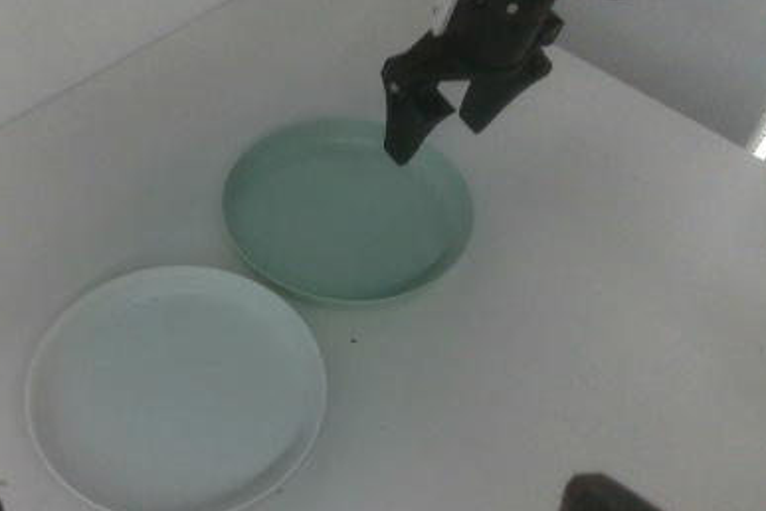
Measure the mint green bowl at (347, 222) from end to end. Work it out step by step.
Actual size: about 18.1 cm
Edges: (224, 210), (472, 210)
Size in pixels = 472 - 224 = 248 px
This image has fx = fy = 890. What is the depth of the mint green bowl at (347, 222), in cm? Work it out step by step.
Depth = focal length * actual size / size in pixels = 890 * 18.1 / 248 = 65.0 cm
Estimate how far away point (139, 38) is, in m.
0.775
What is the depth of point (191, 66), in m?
0.763
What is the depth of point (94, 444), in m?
0.549
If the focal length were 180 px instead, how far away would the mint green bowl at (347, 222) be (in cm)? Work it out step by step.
Depth = focal length * actual size / size in pixels = 180 * 18.1 / 248 = 13.1 cm
